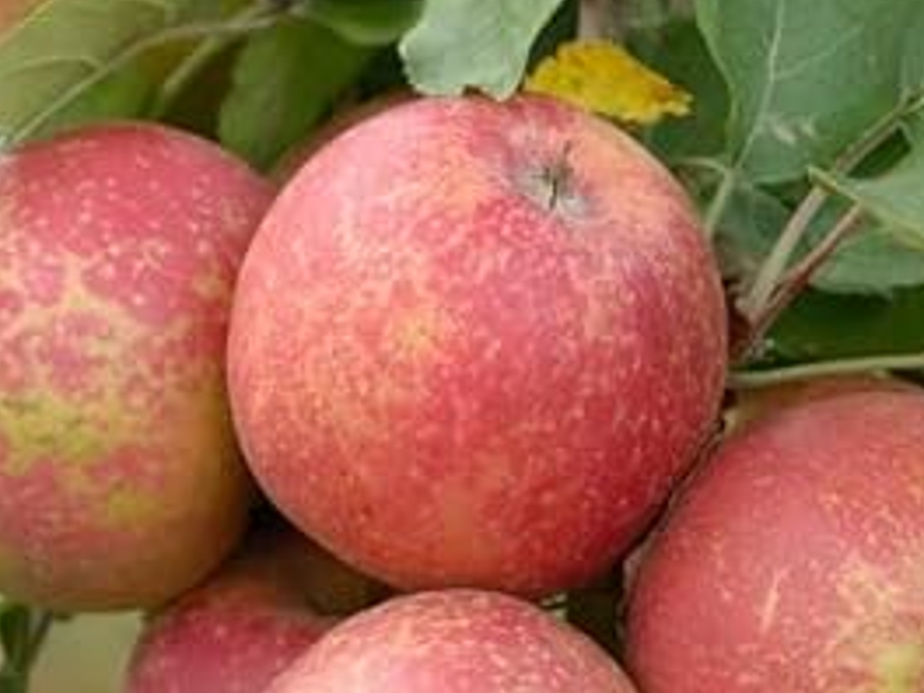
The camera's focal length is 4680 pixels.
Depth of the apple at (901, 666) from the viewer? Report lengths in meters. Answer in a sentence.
The estimated depth of the apple at (901, 666) from the camera is 0.645 meters.
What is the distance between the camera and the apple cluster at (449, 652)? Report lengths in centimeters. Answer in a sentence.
The apple cluster at (449, 652) lies at roughly 63.8 centimeters from the camera.
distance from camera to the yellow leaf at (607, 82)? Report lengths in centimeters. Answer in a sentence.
The yellow leaf at (607, 82) sits 69.4 centimeters from the camera.
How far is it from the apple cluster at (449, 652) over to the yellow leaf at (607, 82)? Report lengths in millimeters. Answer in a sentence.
As the crow flies, the apple cluster at (449, 652) to the yellow leaf at (607, 82) is 103 millimeters.
